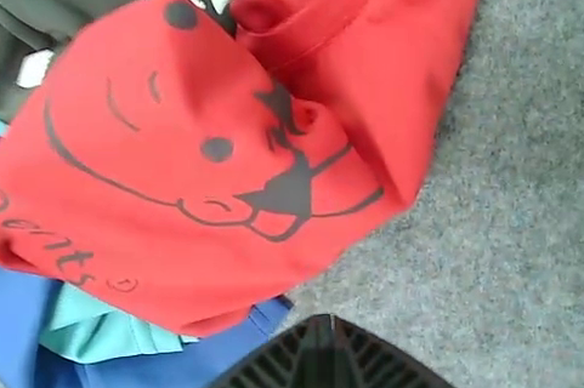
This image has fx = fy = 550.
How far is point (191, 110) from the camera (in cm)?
17.0
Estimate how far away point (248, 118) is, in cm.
17.7
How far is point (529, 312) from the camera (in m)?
0.256
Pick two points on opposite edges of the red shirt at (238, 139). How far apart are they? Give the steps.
Real size ~ 11.1 cm
Edge pixels: (210, 20), (276, 293)
Size in pixels = sqrt((276 - 210)**2 + (293 - 20)**2) = 281 px
